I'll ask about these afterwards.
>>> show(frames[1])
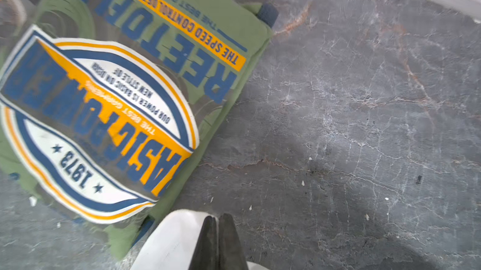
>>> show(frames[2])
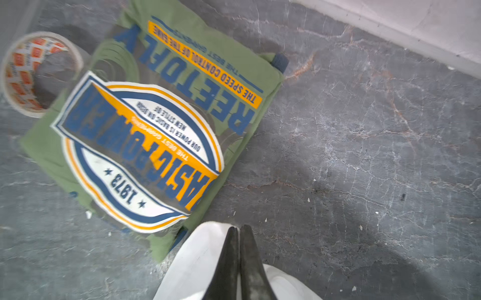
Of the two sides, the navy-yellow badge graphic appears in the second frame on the left.
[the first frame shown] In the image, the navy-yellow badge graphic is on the left.
